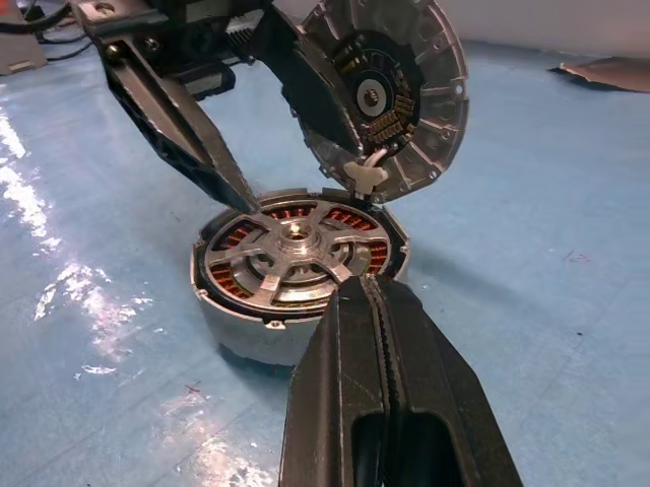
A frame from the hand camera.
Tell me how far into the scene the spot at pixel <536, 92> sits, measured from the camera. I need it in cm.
40.0 centimetres
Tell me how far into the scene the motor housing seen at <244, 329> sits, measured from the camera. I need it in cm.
15.0 centimetres
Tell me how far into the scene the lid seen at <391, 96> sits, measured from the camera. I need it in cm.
17.0 centimetres
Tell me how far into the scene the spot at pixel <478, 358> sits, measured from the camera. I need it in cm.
16.8 centimetres
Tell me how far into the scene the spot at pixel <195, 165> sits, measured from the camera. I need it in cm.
15.1 centimetres
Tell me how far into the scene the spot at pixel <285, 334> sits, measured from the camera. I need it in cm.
14.7 centimetres
